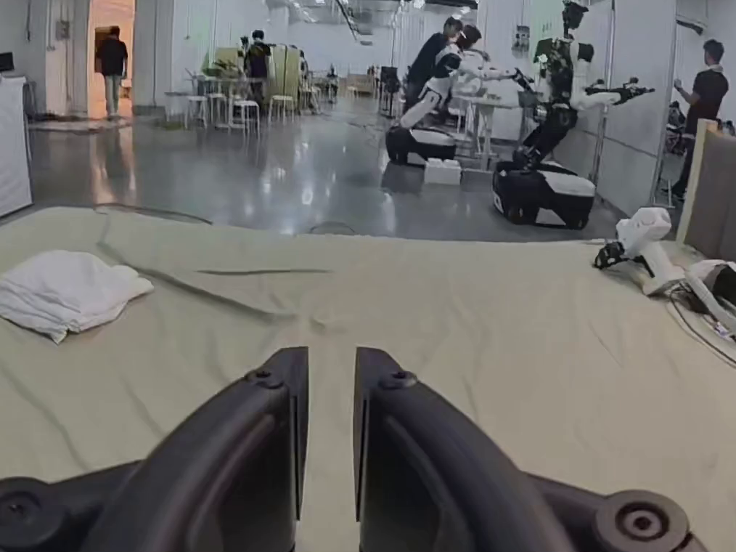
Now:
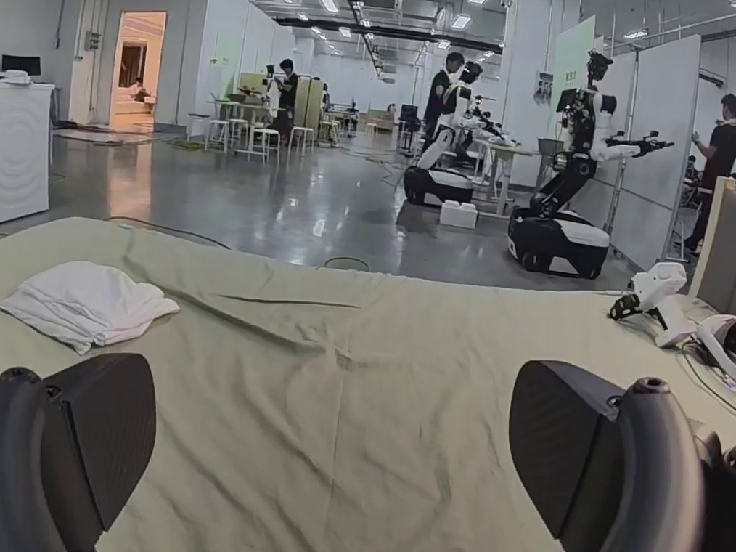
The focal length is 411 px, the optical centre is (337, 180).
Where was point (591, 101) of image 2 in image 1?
[567, 50]
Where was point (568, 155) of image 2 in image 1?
[548, 106]
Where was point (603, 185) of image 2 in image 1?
[585, 134]
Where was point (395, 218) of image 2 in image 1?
[379, 180]
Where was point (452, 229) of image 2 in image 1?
[437, 187]
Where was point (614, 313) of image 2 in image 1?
[598, 262]
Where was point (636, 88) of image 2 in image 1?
[614, 36]
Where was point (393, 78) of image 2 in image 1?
[371, 40]
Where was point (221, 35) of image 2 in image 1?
[193, 10]
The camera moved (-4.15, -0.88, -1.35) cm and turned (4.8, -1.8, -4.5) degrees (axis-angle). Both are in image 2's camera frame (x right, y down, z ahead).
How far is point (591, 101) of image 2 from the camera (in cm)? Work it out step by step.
Match in image 1: (567, 50)
Lens distortion: too large to triangulate
Depth ≈ 234.3 cm
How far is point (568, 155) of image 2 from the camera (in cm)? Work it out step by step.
Match in image 1: (548, 106)
Lens distortion: too large to triangulate
Depth ≈ 255.7 cm
